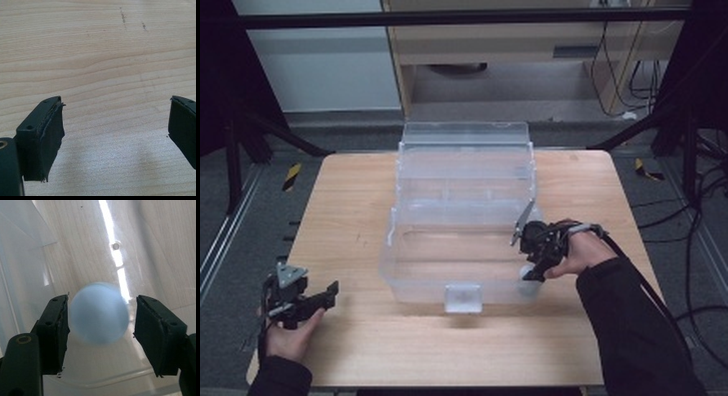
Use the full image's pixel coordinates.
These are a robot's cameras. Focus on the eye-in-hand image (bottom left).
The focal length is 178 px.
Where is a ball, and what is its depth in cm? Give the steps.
Location: (99, 313)
Edges: (94, 282), (103, 344)
Apparent span = √((103 - 94)² + (344 - 282)²) = 63 px
True span ≈ 6.0 cm
Distance = focal length · true span / apparent span = 178 · 6.0 / 63 = 17.0 cm
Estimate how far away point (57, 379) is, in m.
0.178
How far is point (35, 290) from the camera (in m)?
0.172
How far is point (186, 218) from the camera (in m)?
0.166
